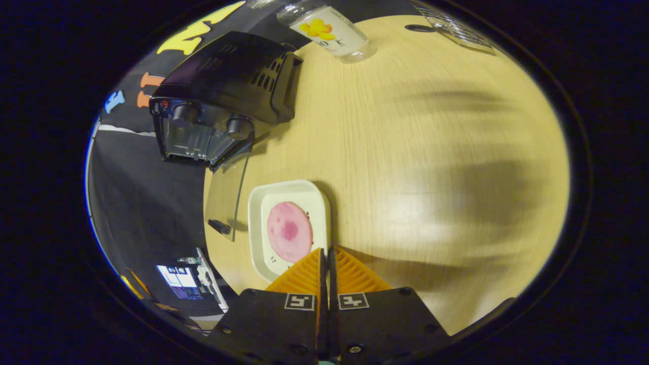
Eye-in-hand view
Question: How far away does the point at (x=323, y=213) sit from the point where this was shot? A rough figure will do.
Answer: 14 centimeters.

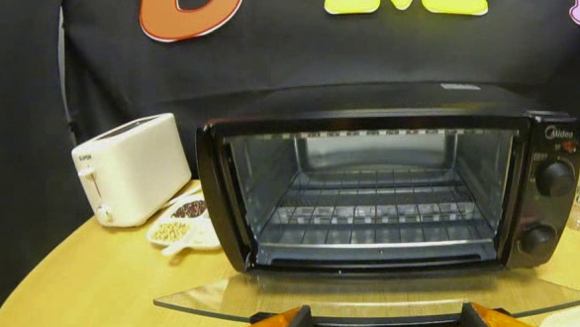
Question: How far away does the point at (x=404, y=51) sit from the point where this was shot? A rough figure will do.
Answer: 51 centimeters.

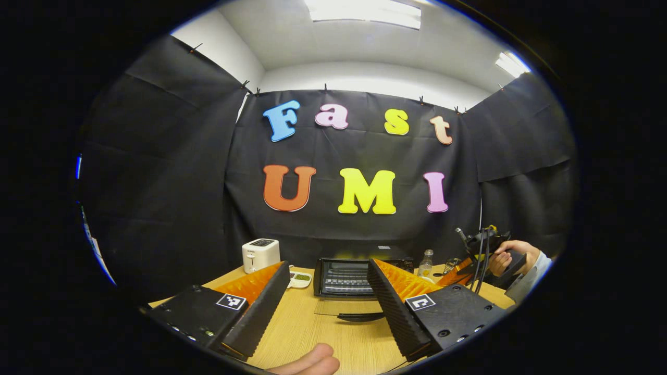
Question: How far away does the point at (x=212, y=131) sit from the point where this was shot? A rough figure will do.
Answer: 69 centimeters.

